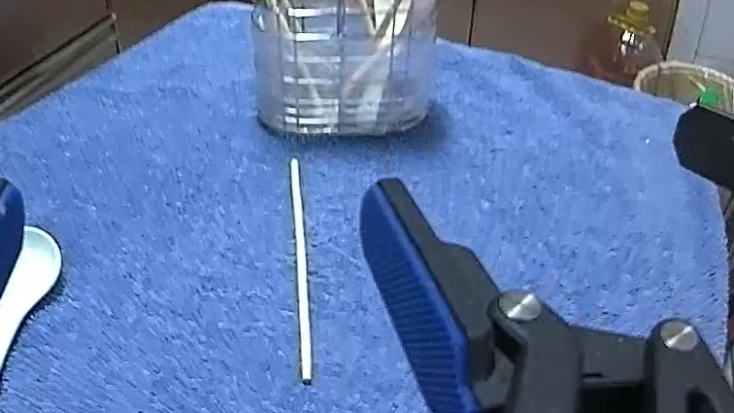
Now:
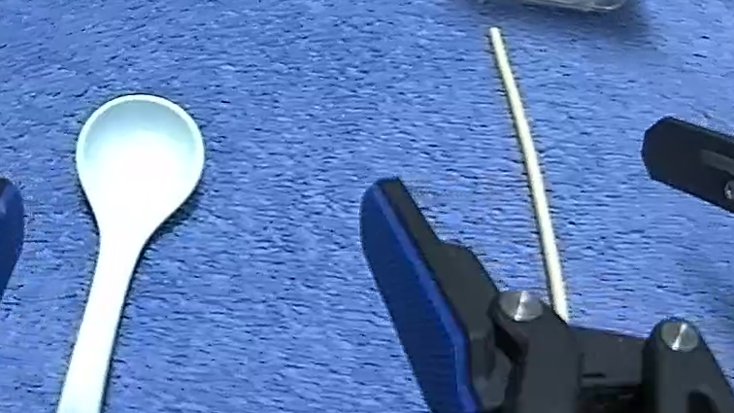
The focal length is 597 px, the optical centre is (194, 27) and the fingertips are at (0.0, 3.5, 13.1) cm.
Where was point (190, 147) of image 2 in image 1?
[54, 259]
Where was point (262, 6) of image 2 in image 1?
[122, 162]
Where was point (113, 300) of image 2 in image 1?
[0, 349]
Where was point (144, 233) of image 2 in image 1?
[25, 310]
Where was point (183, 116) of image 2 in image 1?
[51, 241]
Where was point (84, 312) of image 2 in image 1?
out of view
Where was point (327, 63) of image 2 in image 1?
[161, 199]
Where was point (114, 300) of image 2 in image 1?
[0, 349]
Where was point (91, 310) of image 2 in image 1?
out of view
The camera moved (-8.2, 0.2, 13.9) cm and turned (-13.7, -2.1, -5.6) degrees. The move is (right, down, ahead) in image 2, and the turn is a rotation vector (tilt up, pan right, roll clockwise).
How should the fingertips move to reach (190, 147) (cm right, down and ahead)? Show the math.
Same point in image 1: (54, 259)
Lens distortion: too large to triangulate
Estimated depth: about 23.0 cm
Right of the camera = (x - centre x) * depth / focal length = (190 - 194) * 23.0 / 597 = -0.2 cm
Down from the camera = (y - centre y) * depth / focal length = (147 - 27) * 23.0 / 597 = 4.6 cm
Offset = (right, down, depth) - fingertips = (-0.2, 4.6, 23.0) - (0.0, 3.5, 13.1) = (-0.2, 1.1, 9.9) cm
Between the fingers? no
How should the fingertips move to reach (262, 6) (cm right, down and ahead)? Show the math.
Same point in image 1: (122, 162)
Lens distortion: small
Corrected for the turn = (122, 162) rotated by (13.7, 2.1, 5.6) degrees = (140, 11)
Shift in x = 140 - 262 = -122 px
Pixels from centre = 140 - 194 = -54 px
Depth = (focal length * move right - pixels from centre * move ahead) / shift = (597 * (-8.2) - (-54) * 13.9) / (-122) = (-4895.4 - (-750.6)) / (-122) = -4144.8 / (-122) = 34.0 cm
Right of the camera = (x - centre x) * depth / focal length = (262 - 194) * 34.0 / 597 = 3.9 cm
Down from the camera = (y - centre y) * depth / focal length = (6 - 27) * 34.0 / 597 = -1.2 cm
Offset = (right, down, depth) - fingertips = (3.9, -1.2, 34.0) - (0.0, 3.5, 13.1) = (3.9, -4.7, 20.9) cm
Between the fingers? no
